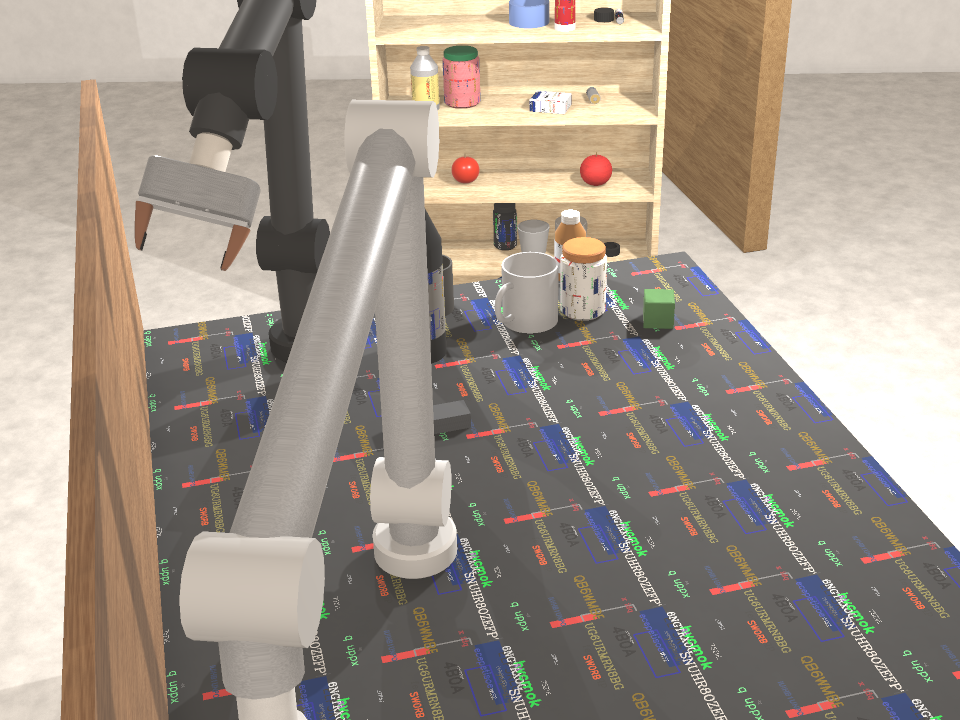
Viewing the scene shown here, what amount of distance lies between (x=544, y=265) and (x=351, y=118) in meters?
0.78

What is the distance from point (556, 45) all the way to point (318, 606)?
91.49 inches

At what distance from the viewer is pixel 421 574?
145.2cm

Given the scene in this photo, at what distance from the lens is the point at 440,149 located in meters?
3.16

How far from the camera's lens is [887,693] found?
1.29 metres

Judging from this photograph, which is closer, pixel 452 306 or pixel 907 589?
pixel 907 589

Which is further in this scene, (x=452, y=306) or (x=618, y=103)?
(x=618, y=103)

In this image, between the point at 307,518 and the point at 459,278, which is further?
the point at 459,278

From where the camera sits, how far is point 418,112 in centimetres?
122.1

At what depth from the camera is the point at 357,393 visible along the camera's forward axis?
1.80 metres

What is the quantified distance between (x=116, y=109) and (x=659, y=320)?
3467mm

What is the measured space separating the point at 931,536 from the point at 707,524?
26.4cm

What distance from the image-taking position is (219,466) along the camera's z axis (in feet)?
5.45

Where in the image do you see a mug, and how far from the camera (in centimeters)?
(528, 292), 190.0 centimeters

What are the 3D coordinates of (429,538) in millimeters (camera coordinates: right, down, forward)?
(-59, 207, 1458)

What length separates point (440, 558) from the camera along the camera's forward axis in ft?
4.77

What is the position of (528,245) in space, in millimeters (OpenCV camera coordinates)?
(121, -285, 3126)

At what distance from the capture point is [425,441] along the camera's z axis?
4.577 ft
